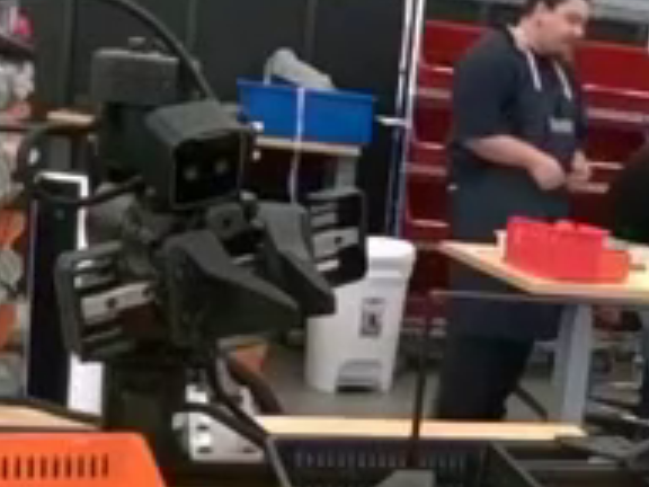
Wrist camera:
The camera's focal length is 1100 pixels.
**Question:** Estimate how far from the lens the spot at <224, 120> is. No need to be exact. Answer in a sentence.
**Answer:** The spot at <224, 120> sits about 61 centimeters away.

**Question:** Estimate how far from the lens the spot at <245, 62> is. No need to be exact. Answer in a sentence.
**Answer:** The spot at <245, 62> sits about 429 centimeters away.

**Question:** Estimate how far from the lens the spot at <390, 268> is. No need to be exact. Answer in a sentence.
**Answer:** The spot at <390, 268> sits about 385 centimeters away.

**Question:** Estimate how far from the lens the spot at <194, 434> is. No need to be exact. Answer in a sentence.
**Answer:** The spot at <194, 434> sits about 76 centimeters away.

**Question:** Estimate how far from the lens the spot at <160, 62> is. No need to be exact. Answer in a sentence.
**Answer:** The spot at <160, 62> sits about 66 centimeters away.

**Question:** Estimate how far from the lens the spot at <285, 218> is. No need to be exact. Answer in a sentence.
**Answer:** The spot at <285, 218> sits about 61 centimeters away.

